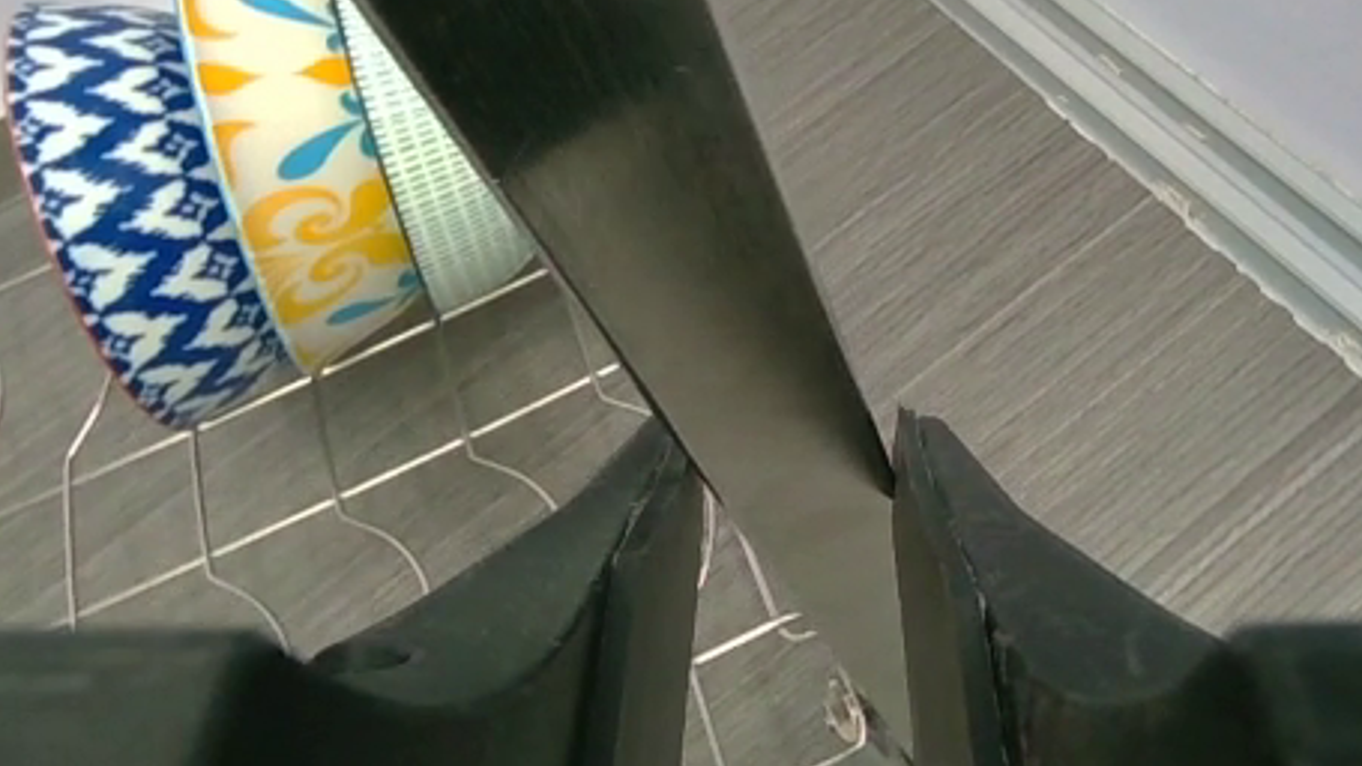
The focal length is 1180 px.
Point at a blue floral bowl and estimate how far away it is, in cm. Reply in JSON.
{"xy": [100, 106], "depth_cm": 24.7}
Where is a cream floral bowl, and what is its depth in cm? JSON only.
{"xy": [279, 106], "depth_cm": 24.5}
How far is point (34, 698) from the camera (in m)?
0.033
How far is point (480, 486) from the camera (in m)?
0.352
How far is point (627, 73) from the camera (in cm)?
8.3
